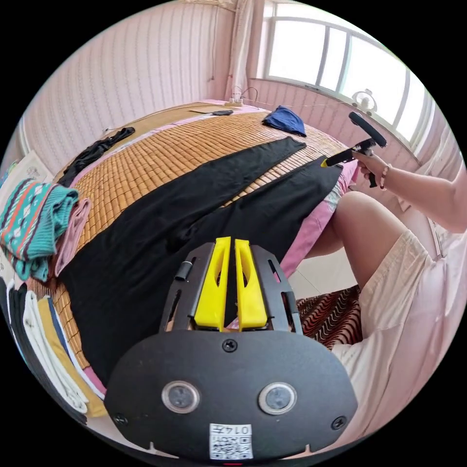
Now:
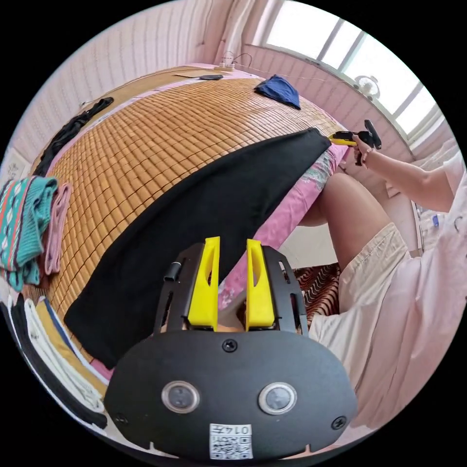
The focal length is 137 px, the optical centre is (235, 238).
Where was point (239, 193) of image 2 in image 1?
[250, 216]
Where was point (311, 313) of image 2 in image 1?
[331, 341]
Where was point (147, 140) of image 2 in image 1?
[165, 168]
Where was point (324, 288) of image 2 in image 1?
[345, 313]
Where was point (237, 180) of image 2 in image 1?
[248, 204]
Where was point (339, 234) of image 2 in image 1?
[357, 253]
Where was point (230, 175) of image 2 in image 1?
[242, 199]
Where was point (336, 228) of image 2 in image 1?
[352, 247]
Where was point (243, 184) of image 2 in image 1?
[254, 207]
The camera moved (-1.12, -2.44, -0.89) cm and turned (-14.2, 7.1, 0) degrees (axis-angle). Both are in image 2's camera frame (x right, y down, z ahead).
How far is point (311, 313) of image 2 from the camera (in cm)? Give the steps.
In image 1: (331, 341)
Lens distortion: too large to triangulate
Depth ≈ 30.2 cm
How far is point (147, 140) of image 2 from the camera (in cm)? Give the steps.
In image 1: (165, 168)
Lens distortion: too large to triangulate
Depth ≈ 31.4 cm
